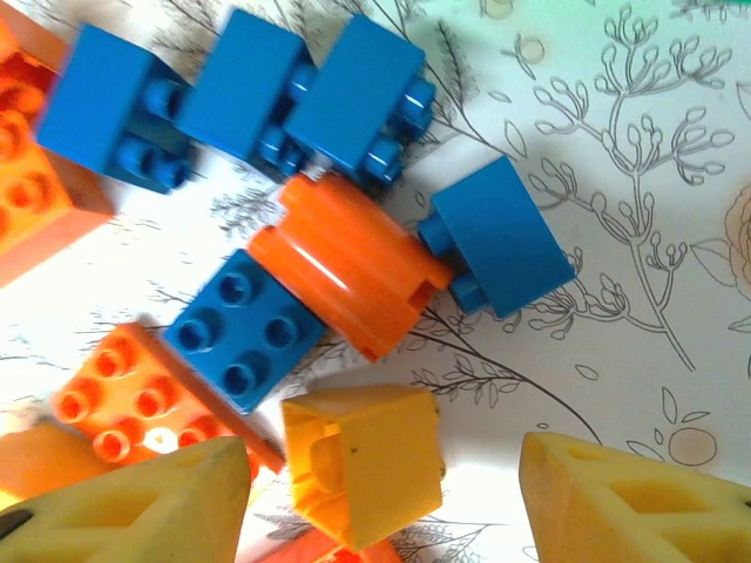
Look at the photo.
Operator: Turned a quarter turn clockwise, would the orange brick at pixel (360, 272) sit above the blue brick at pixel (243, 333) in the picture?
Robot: no
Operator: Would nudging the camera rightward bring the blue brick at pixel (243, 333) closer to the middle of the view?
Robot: no
